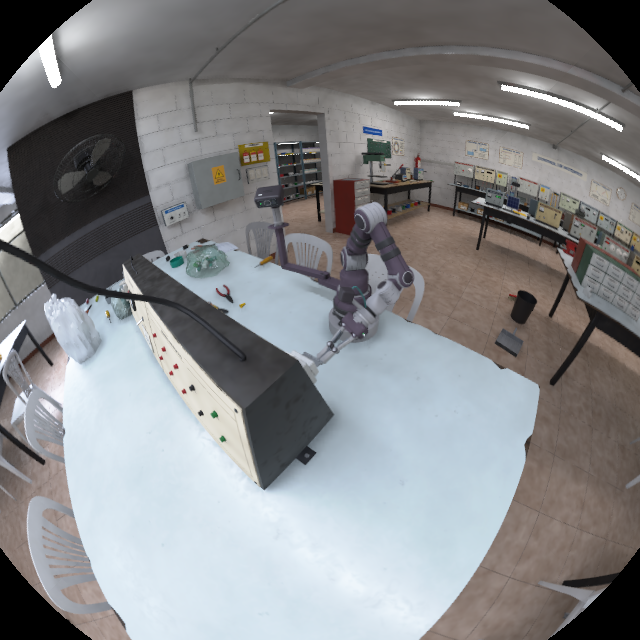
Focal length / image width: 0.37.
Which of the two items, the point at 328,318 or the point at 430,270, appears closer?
the point at 328,318

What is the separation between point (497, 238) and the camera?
12.133ft

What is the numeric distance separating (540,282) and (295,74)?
431.4 centimetres

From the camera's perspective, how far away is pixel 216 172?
1.924m

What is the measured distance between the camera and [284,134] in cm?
546.4

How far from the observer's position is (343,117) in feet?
9.307

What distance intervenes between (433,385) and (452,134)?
6.725 m

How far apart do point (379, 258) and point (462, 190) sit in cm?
530.8

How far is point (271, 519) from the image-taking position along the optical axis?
0.357m

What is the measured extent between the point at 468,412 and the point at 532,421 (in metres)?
0.223

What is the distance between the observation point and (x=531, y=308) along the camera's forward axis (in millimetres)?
1631

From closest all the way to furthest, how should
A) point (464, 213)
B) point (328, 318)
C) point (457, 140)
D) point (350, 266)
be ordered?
point (350, 266), point (328, 318), point (457, 140), point (464, 213)

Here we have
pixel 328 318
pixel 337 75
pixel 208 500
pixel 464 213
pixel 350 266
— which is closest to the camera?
pixel 208 500

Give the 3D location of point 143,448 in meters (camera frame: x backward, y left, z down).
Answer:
(-0.464, 0.495, 0.361)

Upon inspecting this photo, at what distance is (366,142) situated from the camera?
11.324ft

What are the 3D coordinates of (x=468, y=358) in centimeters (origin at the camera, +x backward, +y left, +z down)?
(-64.3, -47.2, 12.2)

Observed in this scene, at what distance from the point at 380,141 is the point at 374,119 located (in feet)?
1.621

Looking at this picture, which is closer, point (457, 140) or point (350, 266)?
point (350, 266)

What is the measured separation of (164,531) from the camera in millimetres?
298

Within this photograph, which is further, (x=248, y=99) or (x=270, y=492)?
(x=248, y=99)

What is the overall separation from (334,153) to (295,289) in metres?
3.272

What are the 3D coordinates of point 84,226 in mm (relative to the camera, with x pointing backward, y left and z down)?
(-1263, 2149, -853)

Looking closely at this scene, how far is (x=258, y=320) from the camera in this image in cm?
87.4
